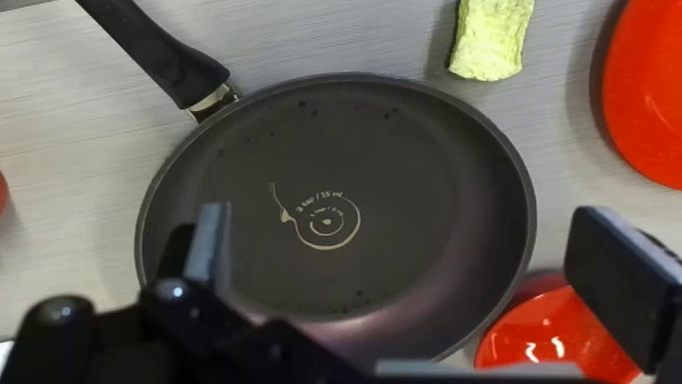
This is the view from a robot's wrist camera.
Query: What's the distance from my viewpoint to the sponge located at (492, 35)?
Result: About 453 mm.
Query: Which is nearer to us in this shot, point (228, 342) or the countertop located at (85, 107)?
Result: The nearer one is point (228, 342).
Query: If I'm looking through this camera, how far away is point (440, 80)?
Result: Estimated at 483 mm.
Query: Tell me if point (336, 245) is nearer to the camera than 1000 mm. (yes/no)
Result: yes
Query: Can you tell how far point (138, 320) is from the camera?
Result: Depth: 114 mm.
Query: how much further is point (527, 320) than point (610, 101) from the cam
Result: Around 120 mm deeper.
Query: How much distance separates the camera from point (666, 238)?
Result: Approximately 603 mm.
